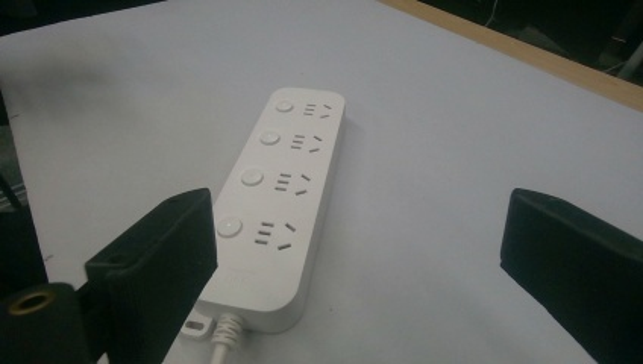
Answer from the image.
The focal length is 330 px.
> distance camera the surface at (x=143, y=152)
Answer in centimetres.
~29.2 cm
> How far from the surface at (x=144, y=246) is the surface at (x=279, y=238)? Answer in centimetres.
~13.5 cm
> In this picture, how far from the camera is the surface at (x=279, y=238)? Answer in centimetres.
~19.6 cm
